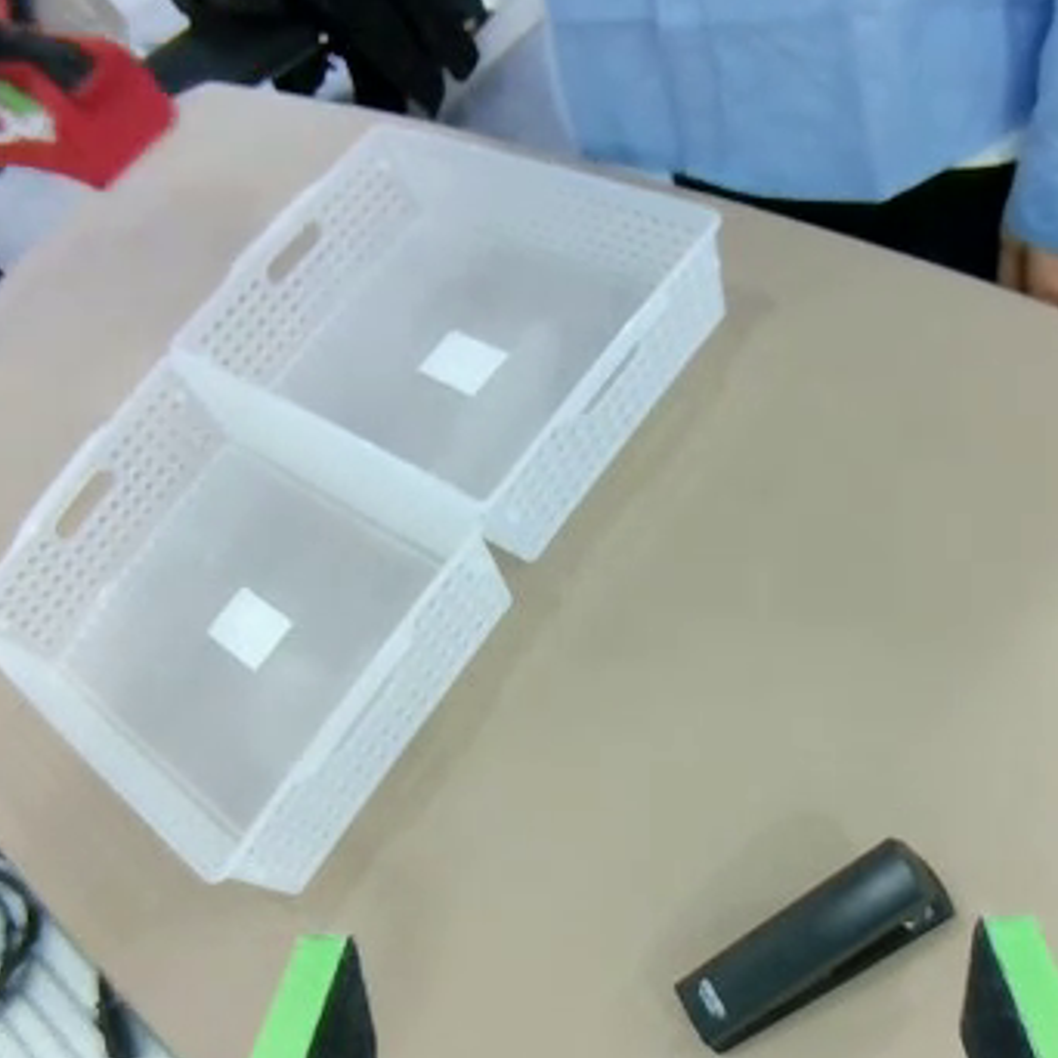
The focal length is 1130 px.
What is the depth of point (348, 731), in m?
0.51
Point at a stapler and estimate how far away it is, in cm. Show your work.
Pixel: (815, 945)
Edges: (690, 1018), (933, 870)
Size in pixels = √((933 - 690)² + (1018 - 870)²) = 285 px
Real size ≈ 11.5 cm
Depth = focal length × real size / size in pixels = 1130 × 11.5 / 285 = 45.6 cm
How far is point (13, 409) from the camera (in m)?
0.80
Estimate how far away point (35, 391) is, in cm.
80.5
